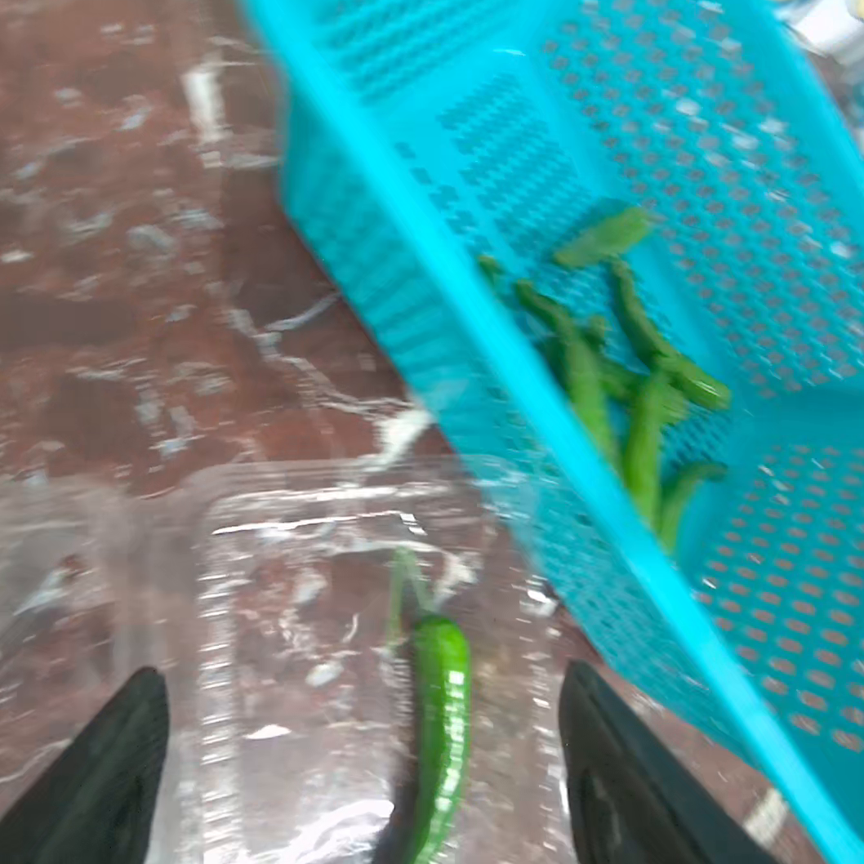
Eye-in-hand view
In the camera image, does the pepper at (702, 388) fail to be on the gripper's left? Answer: yes
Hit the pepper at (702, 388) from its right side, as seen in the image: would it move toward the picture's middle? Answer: yes
